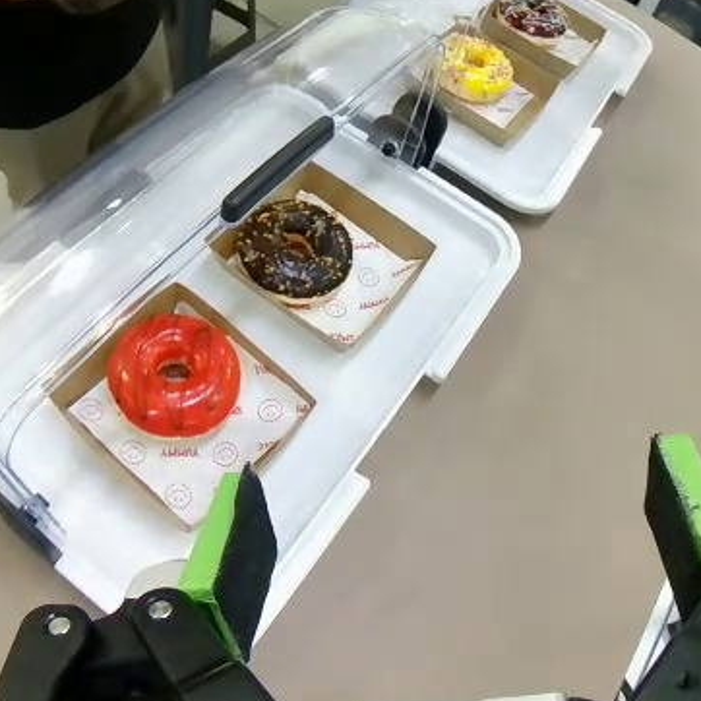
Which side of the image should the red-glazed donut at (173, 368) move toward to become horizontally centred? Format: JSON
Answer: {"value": "right"}
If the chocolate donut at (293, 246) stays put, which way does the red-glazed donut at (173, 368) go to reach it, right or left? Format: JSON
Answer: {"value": "right"}
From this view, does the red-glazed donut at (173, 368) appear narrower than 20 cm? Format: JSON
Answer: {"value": true}
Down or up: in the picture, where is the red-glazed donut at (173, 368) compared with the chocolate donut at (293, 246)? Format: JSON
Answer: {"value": "down"}
